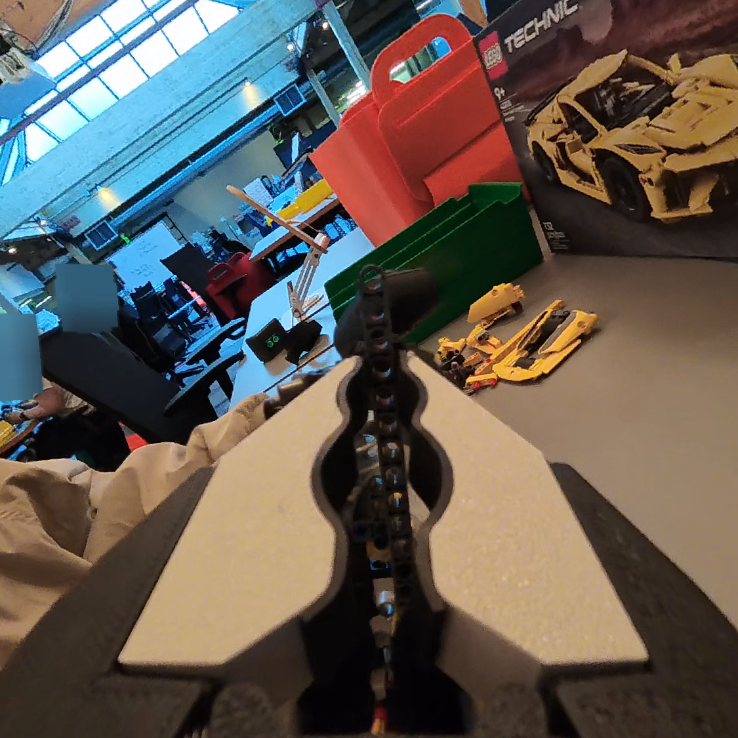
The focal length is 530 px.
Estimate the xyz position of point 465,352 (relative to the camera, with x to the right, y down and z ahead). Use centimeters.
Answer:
(11.3, -1.3, 60.9)

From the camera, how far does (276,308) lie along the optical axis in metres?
1.603

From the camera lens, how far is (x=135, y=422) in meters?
1.303

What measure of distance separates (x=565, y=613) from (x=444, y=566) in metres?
0.017

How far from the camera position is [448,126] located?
0.841 m

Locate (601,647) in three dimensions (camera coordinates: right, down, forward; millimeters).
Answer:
(29, 35, 61)

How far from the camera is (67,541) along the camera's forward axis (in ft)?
1.491

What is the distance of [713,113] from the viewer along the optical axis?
39.8 cm

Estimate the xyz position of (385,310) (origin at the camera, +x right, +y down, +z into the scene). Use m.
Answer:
(0.005, -0.015, 0.148)

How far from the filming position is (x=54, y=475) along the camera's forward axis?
458 mm

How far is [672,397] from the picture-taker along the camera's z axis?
0.353 meters

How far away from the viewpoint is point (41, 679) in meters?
0.060

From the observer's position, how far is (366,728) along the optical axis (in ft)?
0.457
